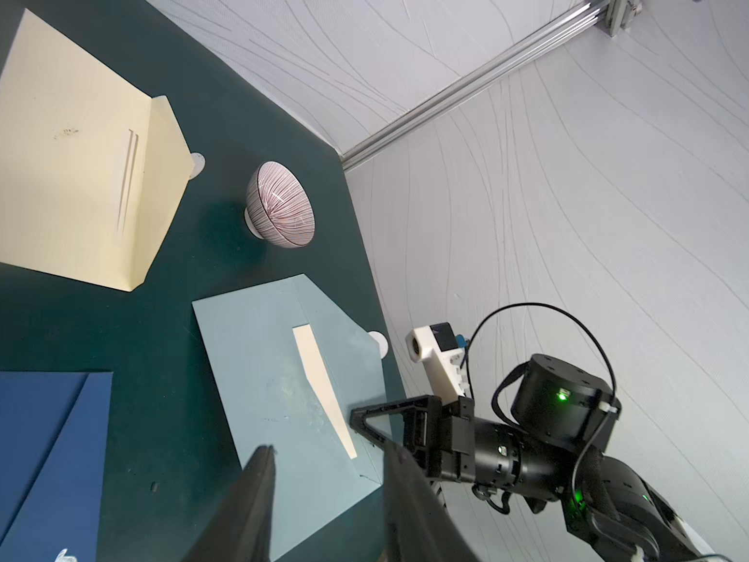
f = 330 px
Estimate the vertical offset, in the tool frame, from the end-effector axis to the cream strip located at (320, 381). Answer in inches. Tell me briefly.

It's 6.0 in down.

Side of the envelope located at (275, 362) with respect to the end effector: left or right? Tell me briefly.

Going by the photo, left.

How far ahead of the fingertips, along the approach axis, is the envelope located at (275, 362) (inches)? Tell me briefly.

About 7.9 in, forward only.

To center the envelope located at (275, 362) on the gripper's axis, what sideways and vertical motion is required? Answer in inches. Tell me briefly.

It's 2.3 in left and 5.3 in down.

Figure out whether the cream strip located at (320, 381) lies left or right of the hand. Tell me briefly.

From what I can see, left.

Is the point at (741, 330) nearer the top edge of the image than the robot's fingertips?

Yes.

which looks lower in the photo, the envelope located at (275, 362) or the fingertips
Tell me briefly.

The fingertips are lower in the photo.

